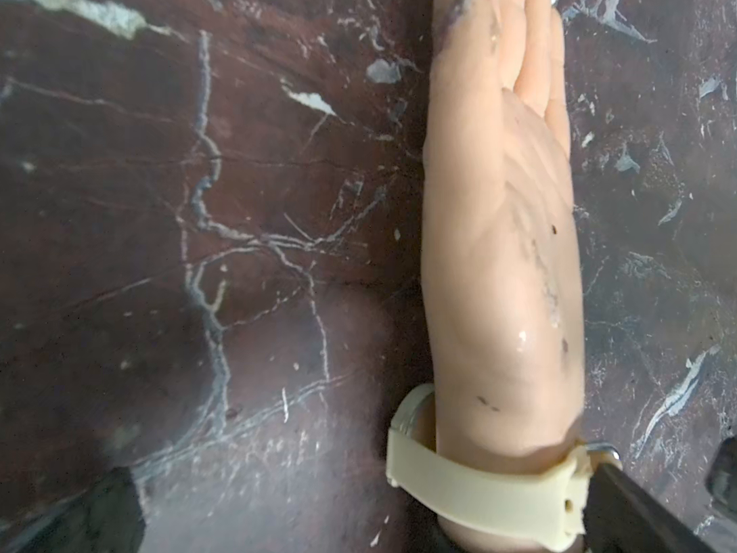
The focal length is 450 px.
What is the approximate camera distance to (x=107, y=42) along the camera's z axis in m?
0.09

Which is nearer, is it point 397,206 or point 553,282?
point 553,282

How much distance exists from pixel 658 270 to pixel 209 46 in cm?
26.3

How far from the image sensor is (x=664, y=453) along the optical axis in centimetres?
29.3

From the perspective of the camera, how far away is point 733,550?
378 millimetres

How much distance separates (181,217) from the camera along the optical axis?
0.351ft

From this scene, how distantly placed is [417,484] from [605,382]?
5.74 inches

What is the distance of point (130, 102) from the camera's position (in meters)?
0.10

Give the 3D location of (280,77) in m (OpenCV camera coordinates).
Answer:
(-0.024, -0.050, 0.116)

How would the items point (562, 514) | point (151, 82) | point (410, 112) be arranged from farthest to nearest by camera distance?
point (410, 112)
point (562, 514)
point (151, 82)

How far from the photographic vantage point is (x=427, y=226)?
11.9 cm

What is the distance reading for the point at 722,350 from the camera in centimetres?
34.1

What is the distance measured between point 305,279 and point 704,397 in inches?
12.80

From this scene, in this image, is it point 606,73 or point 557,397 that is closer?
point 557,397

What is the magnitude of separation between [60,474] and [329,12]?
0.12m

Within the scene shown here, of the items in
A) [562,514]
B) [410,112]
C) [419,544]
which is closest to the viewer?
[562,514]

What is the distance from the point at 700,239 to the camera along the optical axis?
0.30m

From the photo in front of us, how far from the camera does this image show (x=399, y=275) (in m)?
0.15

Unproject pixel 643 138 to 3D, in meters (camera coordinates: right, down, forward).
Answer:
(0.145, -0.069, 0.237)

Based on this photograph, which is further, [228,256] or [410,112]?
[410,112]

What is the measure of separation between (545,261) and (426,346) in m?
0.05

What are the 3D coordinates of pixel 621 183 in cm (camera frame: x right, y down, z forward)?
(12.8, -4.5, 22.9)
